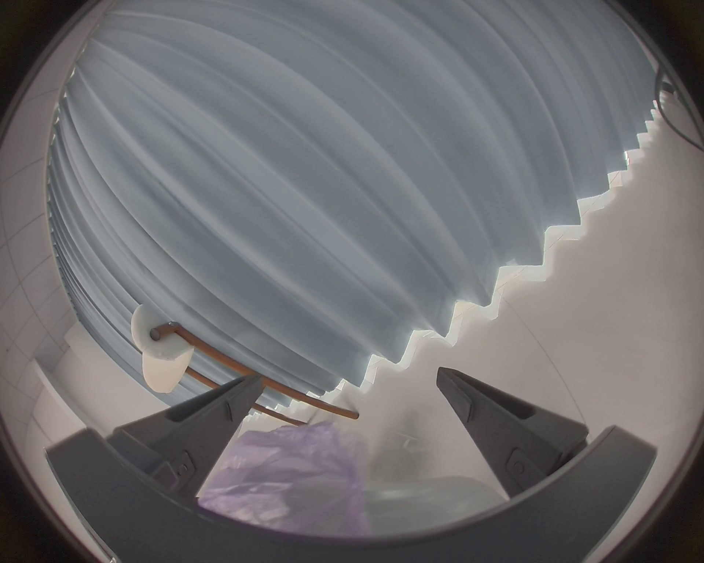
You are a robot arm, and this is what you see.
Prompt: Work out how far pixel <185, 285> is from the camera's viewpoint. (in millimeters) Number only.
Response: 551

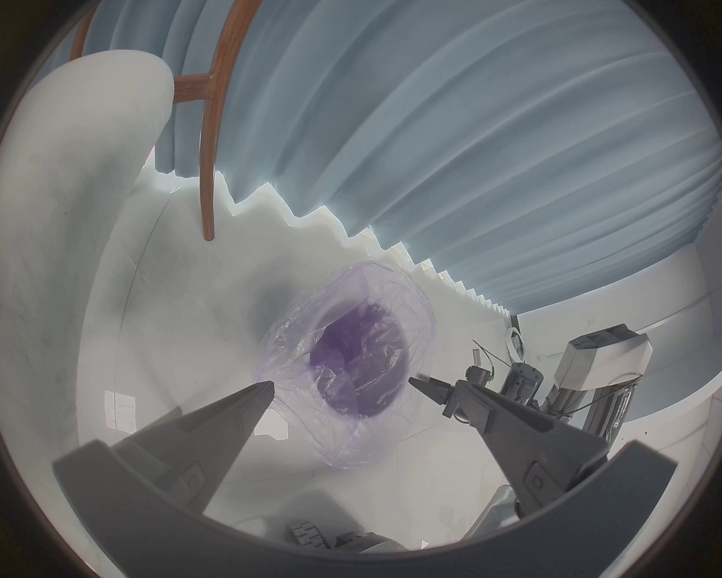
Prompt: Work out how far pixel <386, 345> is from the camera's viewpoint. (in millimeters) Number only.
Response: 379

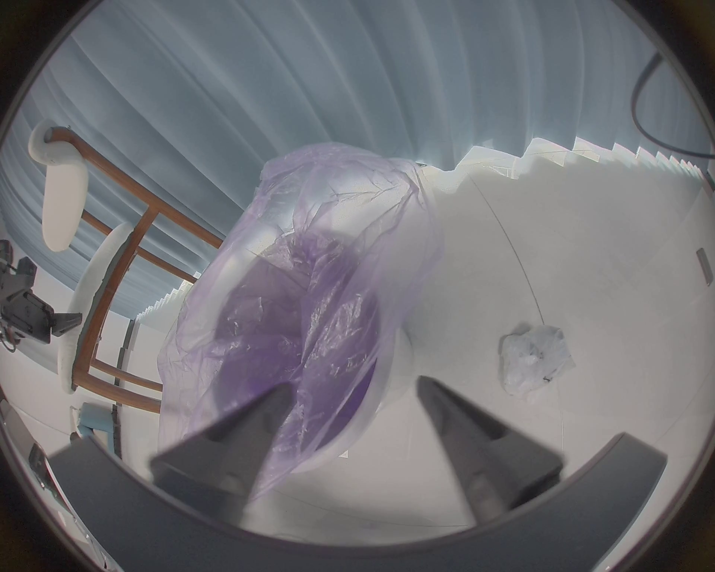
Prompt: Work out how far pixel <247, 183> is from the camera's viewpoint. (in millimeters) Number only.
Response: 473

